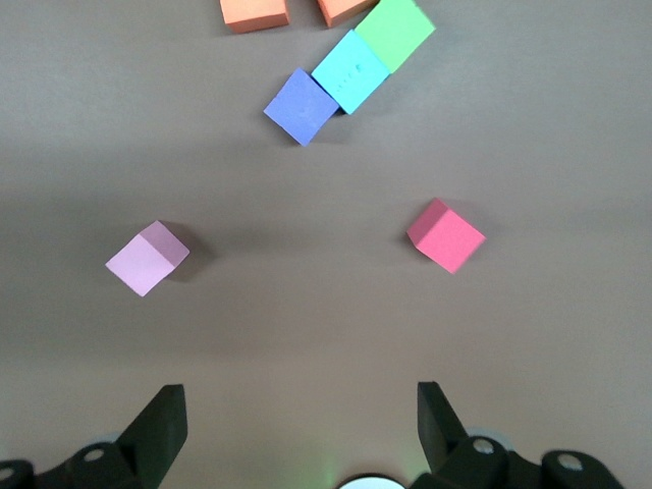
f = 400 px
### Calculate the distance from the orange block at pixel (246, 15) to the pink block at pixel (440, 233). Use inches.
Around 12.3 in.

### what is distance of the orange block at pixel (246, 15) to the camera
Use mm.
That's 389 mm.

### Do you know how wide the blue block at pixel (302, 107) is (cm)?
5.6 cm wide.

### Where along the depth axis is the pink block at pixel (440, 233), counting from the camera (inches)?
Roughly 18.3 in.

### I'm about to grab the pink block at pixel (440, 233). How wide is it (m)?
Around 0.078 m, I'd say.

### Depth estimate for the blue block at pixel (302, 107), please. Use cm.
Its depth is about 41.8 cm.

